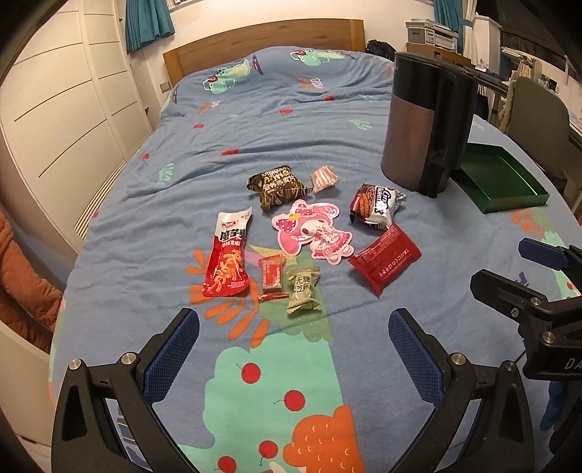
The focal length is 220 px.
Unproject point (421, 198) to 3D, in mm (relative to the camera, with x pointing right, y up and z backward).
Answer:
(211, 78, -318)

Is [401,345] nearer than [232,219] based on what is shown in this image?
Yes

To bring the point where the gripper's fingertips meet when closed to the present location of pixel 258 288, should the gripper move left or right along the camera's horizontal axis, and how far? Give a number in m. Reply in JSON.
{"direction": "left", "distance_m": 0.041}

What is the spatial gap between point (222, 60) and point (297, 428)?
193.6cm

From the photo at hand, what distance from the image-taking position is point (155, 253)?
32.1 cm

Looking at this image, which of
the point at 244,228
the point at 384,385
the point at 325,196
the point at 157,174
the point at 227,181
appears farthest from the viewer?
the point at 157,174

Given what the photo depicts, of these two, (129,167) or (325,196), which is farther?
(129,167)

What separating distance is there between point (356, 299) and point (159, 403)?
266mm

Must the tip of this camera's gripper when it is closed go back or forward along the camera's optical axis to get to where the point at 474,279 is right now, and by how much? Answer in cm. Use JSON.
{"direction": "back", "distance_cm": 3.0}

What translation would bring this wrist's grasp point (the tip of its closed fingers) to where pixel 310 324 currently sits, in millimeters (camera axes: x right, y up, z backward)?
(19, -50, -99)

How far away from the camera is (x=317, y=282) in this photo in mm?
261

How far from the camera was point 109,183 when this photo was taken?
87.0 cm

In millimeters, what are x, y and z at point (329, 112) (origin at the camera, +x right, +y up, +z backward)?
(113, 403, -581)

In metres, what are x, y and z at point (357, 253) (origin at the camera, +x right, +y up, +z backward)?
(0.082, -0.010, -0.274)

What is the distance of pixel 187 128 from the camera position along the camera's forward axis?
2.424ft

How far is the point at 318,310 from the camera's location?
0.238 metres

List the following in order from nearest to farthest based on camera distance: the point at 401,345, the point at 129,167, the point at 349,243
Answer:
1. the point at 401,345
2. the point at 349,243
3. the point at 129,167

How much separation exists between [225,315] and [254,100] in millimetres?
948

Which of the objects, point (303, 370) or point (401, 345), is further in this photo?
point (303, 370)

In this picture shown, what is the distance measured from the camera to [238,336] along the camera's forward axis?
0.229 metres

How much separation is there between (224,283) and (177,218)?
0.178 meters

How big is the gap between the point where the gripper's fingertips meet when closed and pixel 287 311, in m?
0.111

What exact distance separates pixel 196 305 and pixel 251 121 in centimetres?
58.8

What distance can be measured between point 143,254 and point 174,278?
0.104 m

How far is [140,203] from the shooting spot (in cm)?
42.4

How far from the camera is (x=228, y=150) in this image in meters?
0.491

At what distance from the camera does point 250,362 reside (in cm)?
21.0
